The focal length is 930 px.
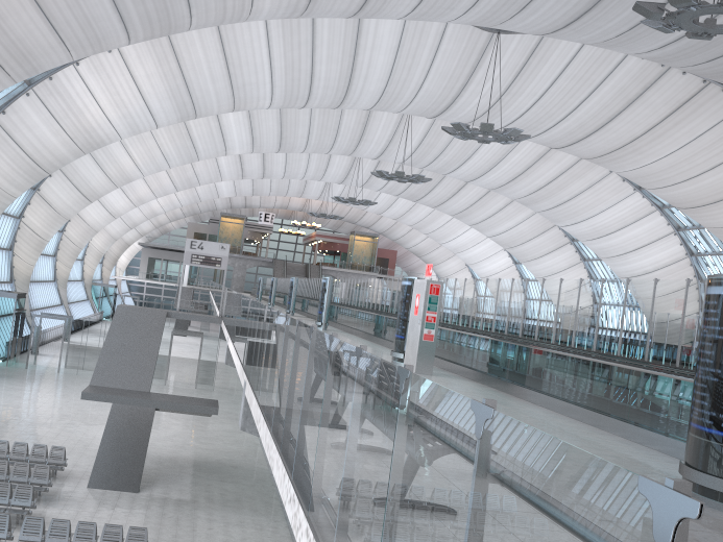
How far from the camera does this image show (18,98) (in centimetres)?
4138

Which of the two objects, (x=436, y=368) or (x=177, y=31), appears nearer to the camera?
(x=436, y=368)

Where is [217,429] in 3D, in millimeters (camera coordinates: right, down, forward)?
(-6050, 6684, 38586)

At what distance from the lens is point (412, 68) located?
1796 inches

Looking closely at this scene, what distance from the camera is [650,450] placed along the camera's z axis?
10731 millimetres

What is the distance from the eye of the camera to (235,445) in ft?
116

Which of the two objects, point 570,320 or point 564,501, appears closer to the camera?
point 564,501

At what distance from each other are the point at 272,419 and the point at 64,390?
38.5 metres

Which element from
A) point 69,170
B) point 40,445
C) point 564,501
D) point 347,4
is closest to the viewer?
point 564,501

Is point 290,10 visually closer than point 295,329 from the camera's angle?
No

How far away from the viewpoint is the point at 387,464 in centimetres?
345

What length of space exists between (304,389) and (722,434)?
3525 mm

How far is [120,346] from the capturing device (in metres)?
27.9

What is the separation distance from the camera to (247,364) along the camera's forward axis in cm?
1301

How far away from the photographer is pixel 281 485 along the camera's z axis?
6.96 m

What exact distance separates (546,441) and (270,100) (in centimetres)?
4779

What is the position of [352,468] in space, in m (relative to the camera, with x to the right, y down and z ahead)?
(-0.04, 0.88, 4.14)

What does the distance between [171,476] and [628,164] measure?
3376 centimetres

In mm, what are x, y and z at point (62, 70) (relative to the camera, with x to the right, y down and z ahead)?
(-13571, -9109, 41255)

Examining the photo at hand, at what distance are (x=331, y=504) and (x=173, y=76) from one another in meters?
41.6

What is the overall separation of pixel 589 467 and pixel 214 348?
50991 mm

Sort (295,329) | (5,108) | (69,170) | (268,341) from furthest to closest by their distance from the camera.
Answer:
(69,170) → (5,108) → (268,341) → (295,329)

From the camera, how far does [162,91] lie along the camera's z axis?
4456cm
